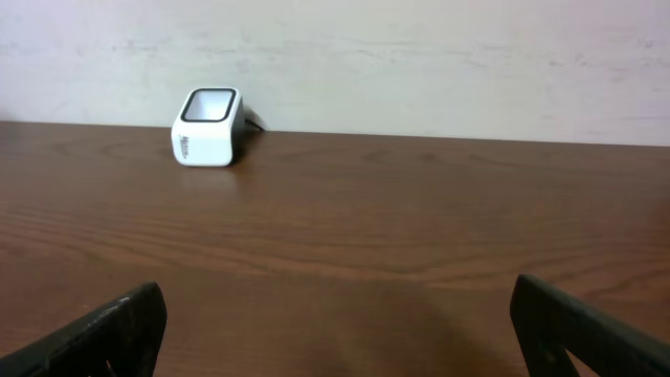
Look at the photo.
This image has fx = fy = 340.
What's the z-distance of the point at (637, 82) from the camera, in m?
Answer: The depth of the point at (637, 82) is 0.517 m.
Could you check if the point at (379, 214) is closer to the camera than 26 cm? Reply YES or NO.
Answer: NO.
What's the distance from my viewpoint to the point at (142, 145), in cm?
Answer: The range from the camera to the point at (142, 145) is 57.3 cm.
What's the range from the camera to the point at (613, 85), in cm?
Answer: The distance from the camera to the point at (613, 85) is 52.3 cm.
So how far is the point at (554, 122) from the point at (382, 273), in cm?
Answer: The straight-line distance between the point at (554, 122) and the point at (382, 273) is 44.3 cm.
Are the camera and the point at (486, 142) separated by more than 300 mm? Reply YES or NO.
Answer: YES.
